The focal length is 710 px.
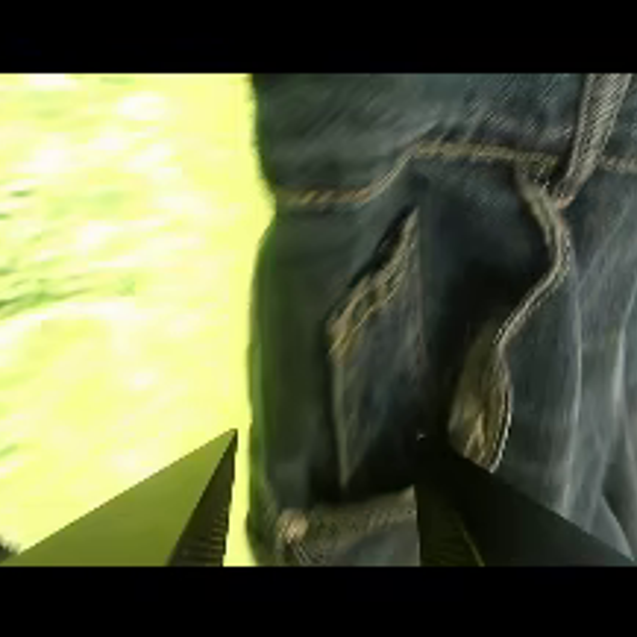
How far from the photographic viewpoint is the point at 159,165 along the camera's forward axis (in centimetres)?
13.6

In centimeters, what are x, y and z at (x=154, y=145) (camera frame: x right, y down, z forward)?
(-3.1, -3.3, 13.4)

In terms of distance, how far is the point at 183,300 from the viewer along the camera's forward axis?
15.0 cm

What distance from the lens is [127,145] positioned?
0.13 m

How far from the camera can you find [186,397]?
0.521 feet

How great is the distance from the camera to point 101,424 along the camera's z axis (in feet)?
0.47

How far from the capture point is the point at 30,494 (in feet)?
0.45

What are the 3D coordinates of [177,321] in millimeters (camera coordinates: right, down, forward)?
(-30, 1, 151)

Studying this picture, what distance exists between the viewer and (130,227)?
0.446 feet

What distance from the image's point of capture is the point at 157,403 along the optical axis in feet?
0.50

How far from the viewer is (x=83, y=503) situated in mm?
146
